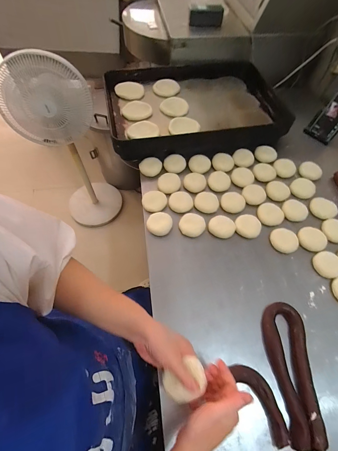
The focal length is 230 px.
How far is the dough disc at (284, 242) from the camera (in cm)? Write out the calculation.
Edges: (269, 241), (298, 241)
Actual size ≈ 7.7 cm
Size in pixels = 298 - 269 = 29 px
Depth = focal length · actual size / size in pixels = 230 · 7.7 / 29 = 61.1 cm
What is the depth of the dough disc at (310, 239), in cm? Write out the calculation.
Edges: (298, 239), (327, 239)
Actual size ≈ 7.7 cm
Size in pixels = 327 - 298 = 29 px
Depth = focal length · actual size / size in pixels = 230 · 7.7 / 29 = 61.1 cm
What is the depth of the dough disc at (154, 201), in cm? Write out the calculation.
Edges: (141, 201), (167, 201)
Actual size ≈ 7.4 cm
Size in pixels = 167 - 141 = 26 px
Depth = focal length · actual size / size in pixels = 230 · 7.4 / 26 = 65.5 cm
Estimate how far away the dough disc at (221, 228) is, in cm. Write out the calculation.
Edges: (207, 227), (235, 227)
Actual size ≈ 7.5 cm
Size in pixels = 235 - 207 = 28 px
Depth = focal length · actual size / size in pixels = 230 · 7.5 / 28 = 61.6 cm
